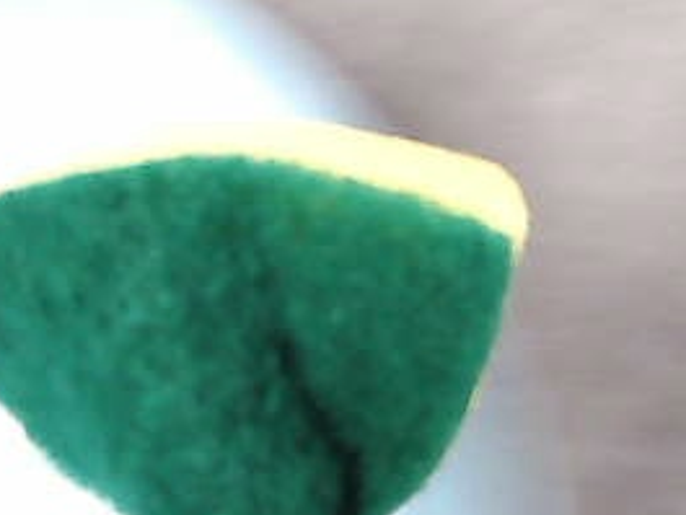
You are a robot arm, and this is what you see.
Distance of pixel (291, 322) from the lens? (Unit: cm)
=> Measured from the camera, pixel (291, 322) is 9.8cm away.
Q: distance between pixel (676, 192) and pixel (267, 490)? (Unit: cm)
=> The distance separating pixel (676, 192) and pixel (267, 490) is roughly 19.2cm.
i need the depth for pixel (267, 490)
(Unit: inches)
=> From the viewpoint of this photo, pixel (267, 490) is 3.9in away.
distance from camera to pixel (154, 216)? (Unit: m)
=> Looking through the camera, pixel (154, 216) is about 0.093m away.
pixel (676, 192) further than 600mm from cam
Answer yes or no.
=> No
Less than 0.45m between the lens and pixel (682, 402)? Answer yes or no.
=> Yes
